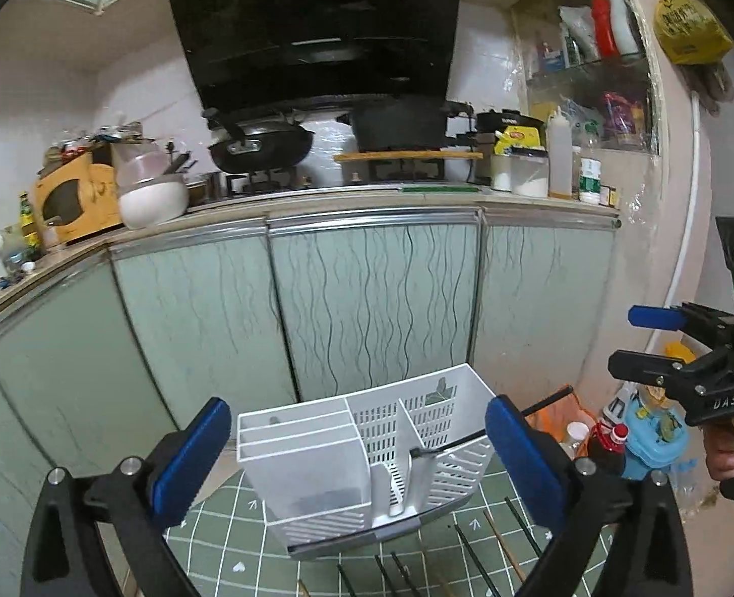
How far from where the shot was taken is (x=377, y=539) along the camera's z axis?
0.264m

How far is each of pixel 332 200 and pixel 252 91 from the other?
685 millimetres

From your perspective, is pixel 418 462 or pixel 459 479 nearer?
pixel 418 462

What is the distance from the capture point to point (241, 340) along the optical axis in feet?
2.320

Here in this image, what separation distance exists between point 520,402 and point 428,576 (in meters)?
0.714

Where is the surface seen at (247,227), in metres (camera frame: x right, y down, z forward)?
(-0.247, -0.150, 0.600)

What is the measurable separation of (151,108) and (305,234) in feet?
3.566

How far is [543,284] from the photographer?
2.209ft

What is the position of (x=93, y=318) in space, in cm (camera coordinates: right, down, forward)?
(-65.2, 3.7, 52.2)

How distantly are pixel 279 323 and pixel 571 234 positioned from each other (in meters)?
0.740

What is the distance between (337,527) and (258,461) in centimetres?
12.5

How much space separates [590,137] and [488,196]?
16.26 inches

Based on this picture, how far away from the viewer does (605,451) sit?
50.5 cm

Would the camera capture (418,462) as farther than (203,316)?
No

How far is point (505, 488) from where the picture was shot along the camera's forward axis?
0.340 meters

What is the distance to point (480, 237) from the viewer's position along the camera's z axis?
62.7cm

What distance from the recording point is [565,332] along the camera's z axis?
2.427 ft

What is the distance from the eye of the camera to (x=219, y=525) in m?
0.289

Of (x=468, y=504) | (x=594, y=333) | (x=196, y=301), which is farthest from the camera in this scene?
(x=594, y=333)

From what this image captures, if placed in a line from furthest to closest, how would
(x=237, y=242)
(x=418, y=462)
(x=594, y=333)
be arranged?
(x=594, y=333) → (x=237, y=242) → (x=418, y=462)

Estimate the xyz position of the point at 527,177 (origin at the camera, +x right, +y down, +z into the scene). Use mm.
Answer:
(389, -297, 643)

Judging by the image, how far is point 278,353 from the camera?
0.725 meters

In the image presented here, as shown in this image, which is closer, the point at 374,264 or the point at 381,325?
the point at 374,264
